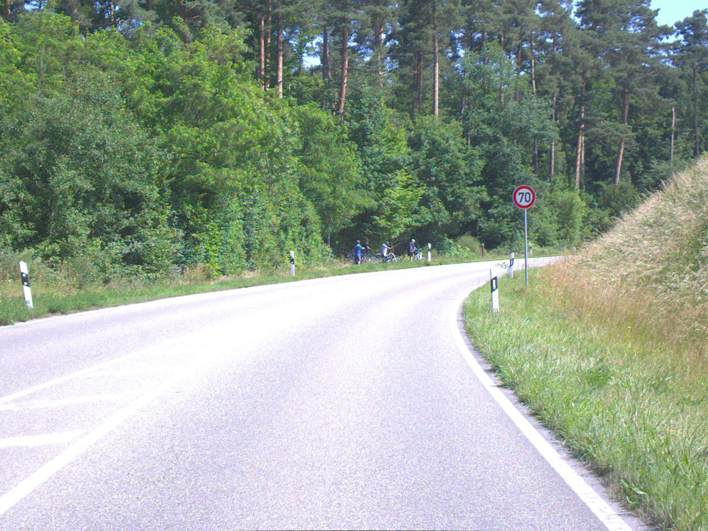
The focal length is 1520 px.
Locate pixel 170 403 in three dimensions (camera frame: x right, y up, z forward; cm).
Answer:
(-170, -126, 1400)

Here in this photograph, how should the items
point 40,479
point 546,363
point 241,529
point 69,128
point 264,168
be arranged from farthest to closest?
point 264,168, point 69,128, point 546,363, point 40,479, point 241,529

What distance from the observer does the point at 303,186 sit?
7115 cm

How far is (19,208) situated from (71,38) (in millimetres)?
12142

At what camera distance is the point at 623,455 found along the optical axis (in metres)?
9.80

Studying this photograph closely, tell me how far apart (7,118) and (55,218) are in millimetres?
3457

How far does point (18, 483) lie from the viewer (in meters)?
9.38

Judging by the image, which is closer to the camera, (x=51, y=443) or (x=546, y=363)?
(x=51, y=443)

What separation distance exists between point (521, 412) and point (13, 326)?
13214 millimetres

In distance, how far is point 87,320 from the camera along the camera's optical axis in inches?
1058

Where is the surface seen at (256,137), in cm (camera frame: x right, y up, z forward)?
(-359, 471, 5602)

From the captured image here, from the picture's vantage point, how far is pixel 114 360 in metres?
18.7

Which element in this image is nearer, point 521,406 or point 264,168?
point 521,406

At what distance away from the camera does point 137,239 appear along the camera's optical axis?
49884 mm

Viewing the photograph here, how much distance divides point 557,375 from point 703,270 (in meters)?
15.7

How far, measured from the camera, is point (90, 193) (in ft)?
159

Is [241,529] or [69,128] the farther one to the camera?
[69,128]

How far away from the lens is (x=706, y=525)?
294 inches

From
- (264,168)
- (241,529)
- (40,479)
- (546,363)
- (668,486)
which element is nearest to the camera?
(241,529)

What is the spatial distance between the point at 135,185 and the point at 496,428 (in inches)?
1468

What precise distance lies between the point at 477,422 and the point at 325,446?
207cm

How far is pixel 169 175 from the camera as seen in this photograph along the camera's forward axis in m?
50.5

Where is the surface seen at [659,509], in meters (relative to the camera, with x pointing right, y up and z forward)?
(1.68, -1.33, 8.34)
